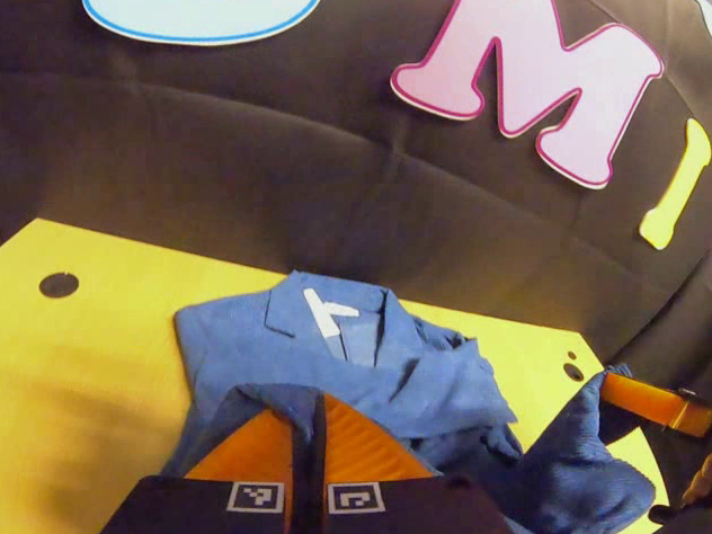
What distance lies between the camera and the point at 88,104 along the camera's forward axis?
32.4 cm

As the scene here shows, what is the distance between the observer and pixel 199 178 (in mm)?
433

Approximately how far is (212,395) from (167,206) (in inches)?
12.54

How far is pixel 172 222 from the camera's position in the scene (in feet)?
1.565

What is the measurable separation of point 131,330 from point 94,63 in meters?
0.381

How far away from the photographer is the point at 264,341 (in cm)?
39.4

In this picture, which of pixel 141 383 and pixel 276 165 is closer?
pixel 141 383

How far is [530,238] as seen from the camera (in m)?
0.529

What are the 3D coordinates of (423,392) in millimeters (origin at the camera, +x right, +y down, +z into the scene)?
(79, 159, 379)

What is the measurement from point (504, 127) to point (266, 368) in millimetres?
433

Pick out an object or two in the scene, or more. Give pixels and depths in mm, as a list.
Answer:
- wooden table [15, 389]: 207 mm
- blue collared shirt [375, 366]: 418 mm

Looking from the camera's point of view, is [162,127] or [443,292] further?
[443,292]

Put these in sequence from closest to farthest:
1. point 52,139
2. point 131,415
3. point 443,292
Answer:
point 131,415 → point 52,139 → point 443,292

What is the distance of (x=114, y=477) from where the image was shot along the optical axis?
193mm

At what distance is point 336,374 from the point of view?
1.252 ft

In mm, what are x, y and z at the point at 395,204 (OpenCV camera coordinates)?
(57, -98, 492)

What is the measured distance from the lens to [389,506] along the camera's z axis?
68mm

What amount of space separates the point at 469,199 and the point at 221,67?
375 mm
